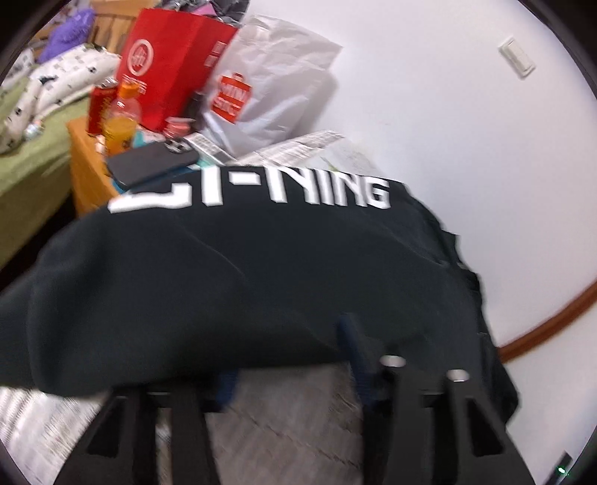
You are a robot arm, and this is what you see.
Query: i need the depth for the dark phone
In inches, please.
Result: 9.7 in
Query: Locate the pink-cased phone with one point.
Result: not in the image
